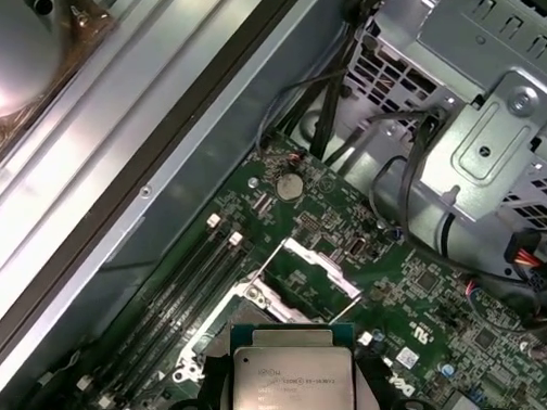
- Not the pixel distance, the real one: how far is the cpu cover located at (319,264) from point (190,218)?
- Somewhere around 4.0 in.
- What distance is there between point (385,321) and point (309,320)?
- Just about 2.2 in.
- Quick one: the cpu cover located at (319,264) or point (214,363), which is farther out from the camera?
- The cpu cover located at (319,264) is more distant.
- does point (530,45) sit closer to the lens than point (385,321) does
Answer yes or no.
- yes
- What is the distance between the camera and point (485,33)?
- Around 9.8 in.
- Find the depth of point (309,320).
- About 12.3 in.
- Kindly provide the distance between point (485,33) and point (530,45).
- approx 1.0 in
